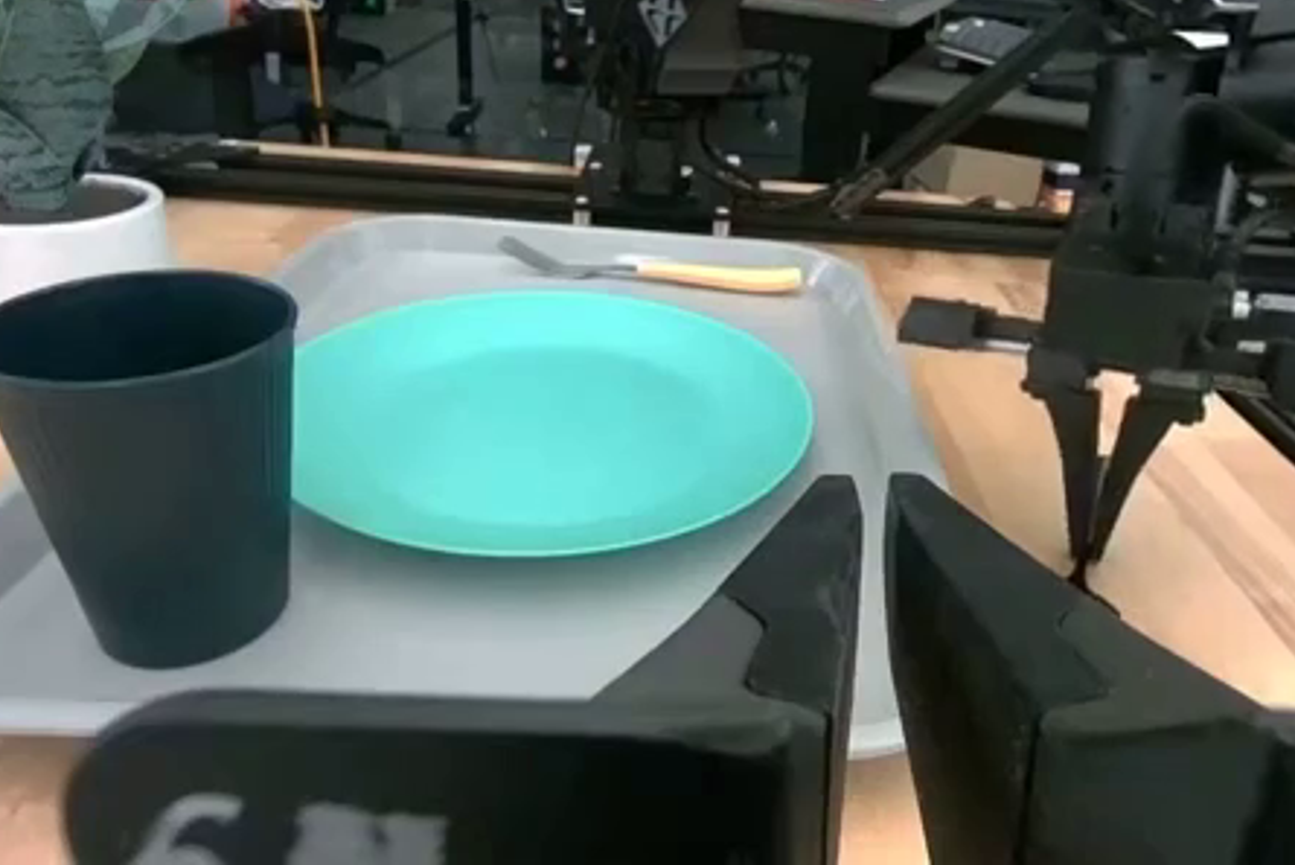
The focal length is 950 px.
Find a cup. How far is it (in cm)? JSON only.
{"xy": [178, 546], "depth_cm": 27.3}
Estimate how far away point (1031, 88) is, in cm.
110.4
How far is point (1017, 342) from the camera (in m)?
0.423
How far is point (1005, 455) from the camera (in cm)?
48.5
